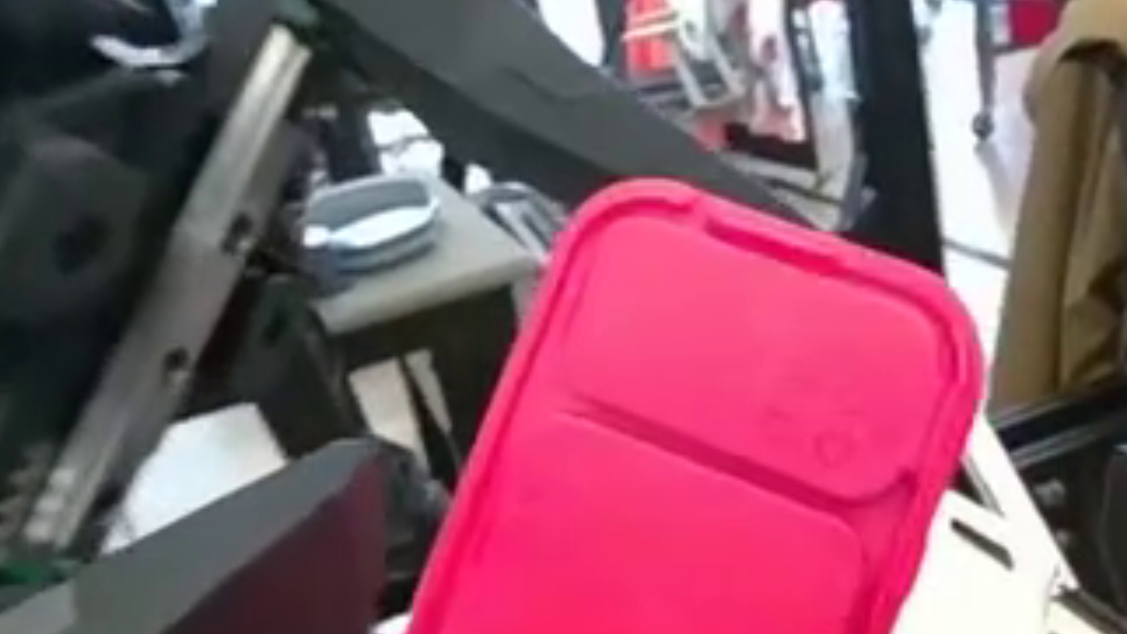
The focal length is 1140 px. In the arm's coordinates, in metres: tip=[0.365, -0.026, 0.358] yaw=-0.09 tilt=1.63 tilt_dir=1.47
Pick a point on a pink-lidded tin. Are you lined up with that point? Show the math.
Pink-lidded tin: pixel (691, 523)
Spot straight below the gripper: (772, 613)
Error right in the picture ≈ -0.007 m
Error up in the picture ≈ 0.005 m
Picture right, in the arm's axes = (cos(yaw), sin(yaw)) = (cos(-0.09), sin(-0.09)) = (0.996, -0.090)
Picture up, in the arm's axes = (-sin(yaw), cos(yaw)) = (0.090, 0.996)
Move = error right · picture right + error up · picture up = -0.007 · (0.996, -0.090) + 0.005 · (0.090, 0.996) = (-0.007, 0.006) m
Target = tip + move = (0.365, -0.026) + (-0.007, 0.006) = (0.358, -0.020) m
Length of the move = √((-0.007)² + 0.006²) = 0.009 m
Lined up (within 0.02 m)? 0.009 < 0.02, so yes
